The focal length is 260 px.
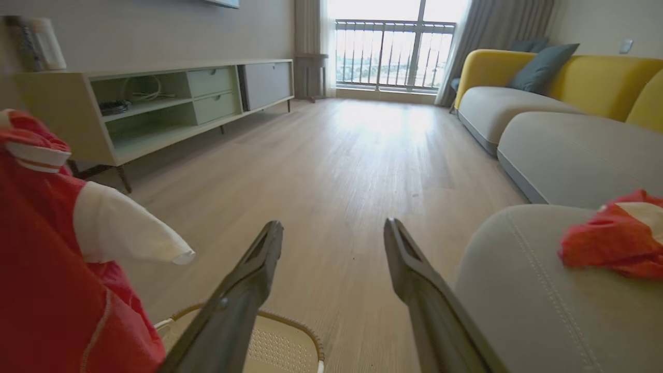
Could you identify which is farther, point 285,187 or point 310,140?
point 310,140

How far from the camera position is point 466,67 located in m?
2.465

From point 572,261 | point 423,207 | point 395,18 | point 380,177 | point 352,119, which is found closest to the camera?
point 572,261

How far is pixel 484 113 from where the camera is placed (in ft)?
5.747

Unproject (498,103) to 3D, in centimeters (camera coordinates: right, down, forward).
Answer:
(105.5, -51.5, 159.3)

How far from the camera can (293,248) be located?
0.860 meters

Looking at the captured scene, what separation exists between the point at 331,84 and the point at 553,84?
8.112 feet

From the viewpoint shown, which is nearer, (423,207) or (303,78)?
(423,207)

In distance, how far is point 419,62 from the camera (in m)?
3.533

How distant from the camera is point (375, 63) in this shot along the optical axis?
11.972ft

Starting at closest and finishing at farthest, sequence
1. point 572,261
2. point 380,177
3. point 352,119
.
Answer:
point 572,261 → point 380,177 → point 352,119

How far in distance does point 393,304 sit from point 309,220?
0.450 meters

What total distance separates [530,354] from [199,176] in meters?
1.410

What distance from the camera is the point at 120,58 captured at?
1.384m

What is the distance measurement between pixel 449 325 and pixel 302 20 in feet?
12.645

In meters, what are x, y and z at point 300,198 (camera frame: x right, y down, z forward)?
(-0.137, 0.057, 1.157)

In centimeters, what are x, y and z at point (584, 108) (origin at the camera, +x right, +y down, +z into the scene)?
(155.3, -47.6, 150.6)

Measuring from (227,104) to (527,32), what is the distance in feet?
10.853

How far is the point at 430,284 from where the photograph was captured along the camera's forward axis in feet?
0.248

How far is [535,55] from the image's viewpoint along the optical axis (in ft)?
7.084

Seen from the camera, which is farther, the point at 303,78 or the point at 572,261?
the point at 303,78

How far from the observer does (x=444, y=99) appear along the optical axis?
3257 millimetres

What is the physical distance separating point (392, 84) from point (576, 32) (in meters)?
2.005
